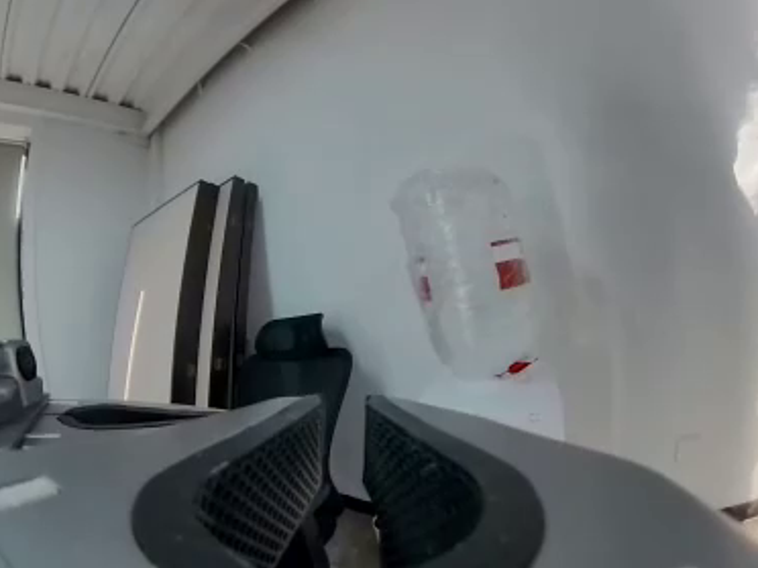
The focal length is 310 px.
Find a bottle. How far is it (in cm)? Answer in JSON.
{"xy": [467, 265], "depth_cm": 59.6}
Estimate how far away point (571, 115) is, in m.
0.800
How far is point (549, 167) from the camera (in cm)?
84.4
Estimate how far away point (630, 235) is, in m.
0.710
